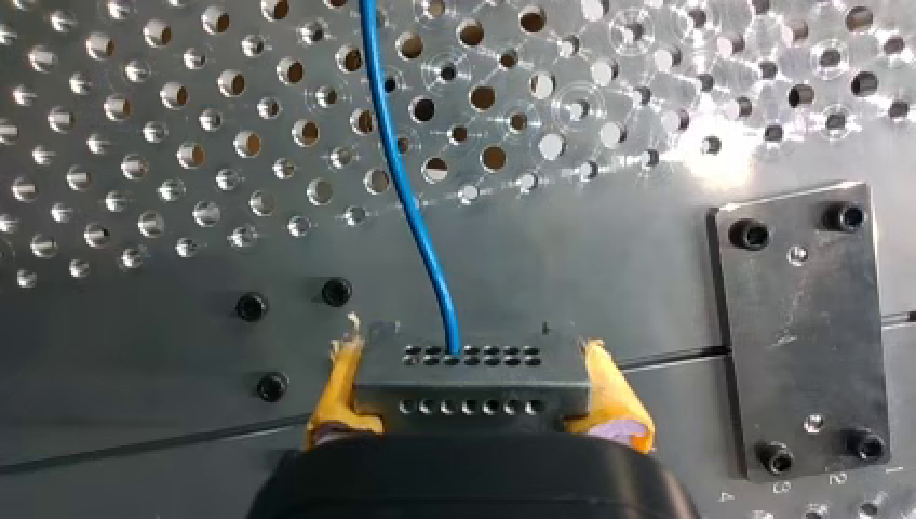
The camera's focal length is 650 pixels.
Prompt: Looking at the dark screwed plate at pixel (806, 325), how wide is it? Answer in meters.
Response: 0.052

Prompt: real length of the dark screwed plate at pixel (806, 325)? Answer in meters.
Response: 0.101

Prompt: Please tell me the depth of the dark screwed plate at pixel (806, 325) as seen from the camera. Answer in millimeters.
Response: 221

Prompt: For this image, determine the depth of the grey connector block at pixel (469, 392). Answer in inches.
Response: 4.2

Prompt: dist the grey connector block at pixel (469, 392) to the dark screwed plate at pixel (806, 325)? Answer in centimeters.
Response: 16.2

